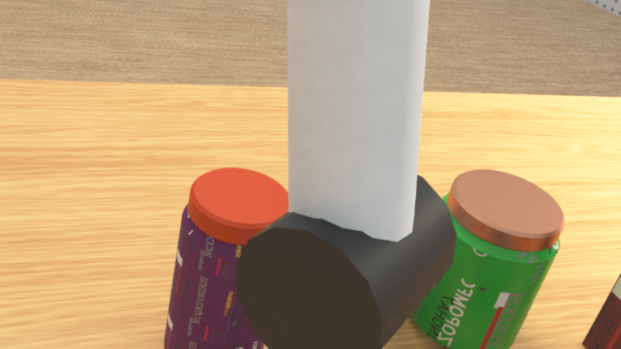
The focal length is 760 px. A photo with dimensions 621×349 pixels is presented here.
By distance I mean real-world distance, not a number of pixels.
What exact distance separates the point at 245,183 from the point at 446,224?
0.157m

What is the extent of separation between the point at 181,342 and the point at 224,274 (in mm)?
66

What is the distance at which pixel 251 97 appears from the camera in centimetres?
81.1

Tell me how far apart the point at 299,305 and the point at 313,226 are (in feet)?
0.110

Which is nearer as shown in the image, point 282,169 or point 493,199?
point 493,199

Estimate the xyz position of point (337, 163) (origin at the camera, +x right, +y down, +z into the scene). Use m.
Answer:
(0.010, -0.004, 0.268)

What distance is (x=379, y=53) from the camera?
0.250 metres

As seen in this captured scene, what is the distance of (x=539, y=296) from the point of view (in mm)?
621

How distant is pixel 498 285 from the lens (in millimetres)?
503

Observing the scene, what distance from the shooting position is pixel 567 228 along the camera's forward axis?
720mm

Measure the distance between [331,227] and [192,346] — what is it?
0.696 feet

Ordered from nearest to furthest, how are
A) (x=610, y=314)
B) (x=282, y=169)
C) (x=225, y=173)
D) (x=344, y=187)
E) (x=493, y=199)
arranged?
(x=344, y=187) → (x=225, y=173) → (x=493, y=199) → (x=610, y=314) → (x=282, y=169)

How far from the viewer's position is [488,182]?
1.747 feet

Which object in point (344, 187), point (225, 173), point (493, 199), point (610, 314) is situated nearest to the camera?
point (344, 187)

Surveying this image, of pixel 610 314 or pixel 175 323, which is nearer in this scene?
pixel 175 323

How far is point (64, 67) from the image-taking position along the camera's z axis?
7.276ft

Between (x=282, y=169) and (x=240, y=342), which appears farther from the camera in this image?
(x=282, y=169)

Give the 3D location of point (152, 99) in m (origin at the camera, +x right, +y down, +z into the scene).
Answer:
(-0.158, -0.076, 0.764)

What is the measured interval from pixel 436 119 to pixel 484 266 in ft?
1.258

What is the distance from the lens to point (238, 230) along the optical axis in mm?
408

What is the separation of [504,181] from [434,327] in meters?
0.115

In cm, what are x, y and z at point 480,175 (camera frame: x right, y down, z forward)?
(12.1, 0.1, 53.9)

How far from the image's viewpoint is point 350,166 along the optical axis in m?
0.267
